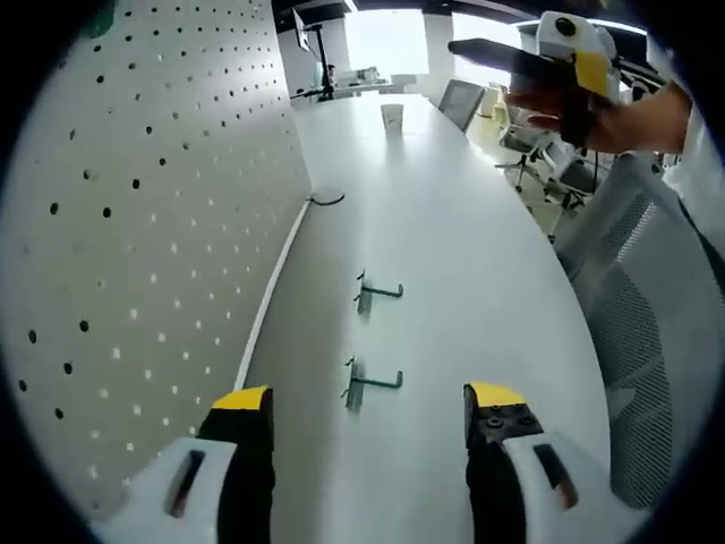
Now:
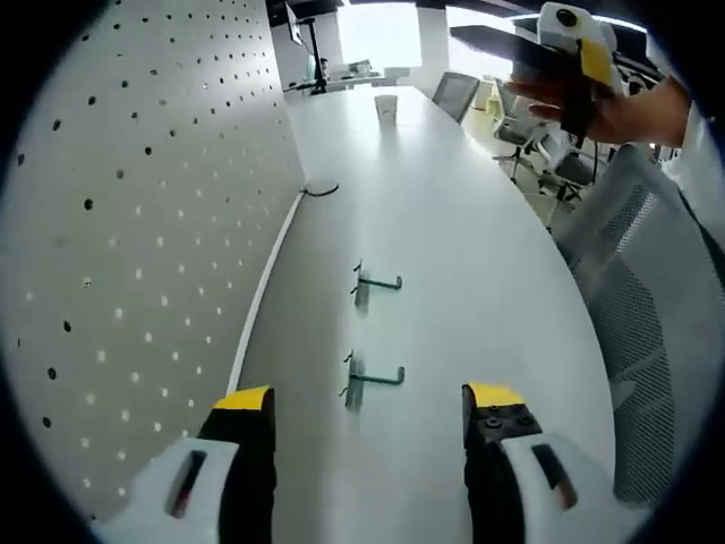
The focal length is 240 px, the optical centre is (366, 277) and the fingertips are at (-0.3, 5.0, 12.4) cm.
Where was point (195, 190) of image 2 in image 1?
[207, 199]
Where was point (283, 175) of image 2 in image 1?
[290, 183]
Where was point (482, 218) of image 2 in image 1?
[483, 227]
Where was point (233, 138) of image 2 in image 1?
[243, 149]
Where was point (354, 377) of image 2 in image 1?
[355, 380]
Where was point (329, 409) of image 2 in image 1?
[329, 410]
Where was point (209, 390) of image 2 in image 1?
[216, 389]
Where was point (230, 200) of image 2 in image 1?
[239, 208]
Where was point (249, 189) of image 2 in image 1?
[257, 198]
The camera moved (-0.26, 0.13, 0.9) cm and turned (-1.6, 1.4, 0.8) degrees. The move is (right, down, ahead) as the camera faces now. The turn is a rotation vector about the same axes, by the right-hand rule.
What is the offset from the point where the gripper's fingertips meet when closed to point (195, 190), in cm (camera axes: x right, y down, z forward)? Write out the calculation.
Match in image 1: (207, 199)
Lens distortion: too large to triangulate
Depth ~ 13.2 cm
Right of the camera ~ -12.3 cm
Down from the camera ~ -6.2 cm
Offset = (right, down, depth) - fingertips = (-12.3, -6.2, 13.2) - (-0.3, 5.0, 12.4) = (-12.0, -11.2, 0.8) cm
Between the fingers? no
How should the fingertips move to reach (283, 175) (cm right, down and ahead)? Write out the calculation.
Match in image 1: (290, 183)
Lens distortion: too large to triangulate
Depth ~ 28.4 cm
Right of the camera ~ -10.9 cm
Down from the camera ~ -13.5 cm
Offset = (right, down, depth) - fingertips = (-10.9, -13.5, 28.4) - (-0.3, 5.0, 12.4) = (-10.6, -18.5, 16.0) cm
Between the fingers? no
